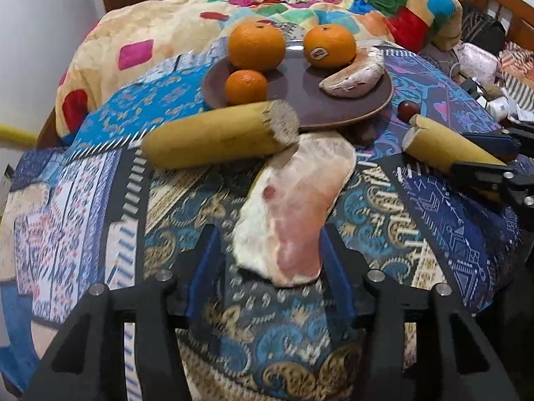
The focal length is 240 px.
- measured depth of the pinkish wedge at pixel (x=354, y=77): 7.8 inches
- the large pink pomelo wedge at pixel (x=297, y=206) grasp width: 1.9 inches
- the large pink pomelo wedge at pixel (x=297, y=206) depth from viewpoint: 5.2 inches
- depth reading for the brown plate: 7.9 inches
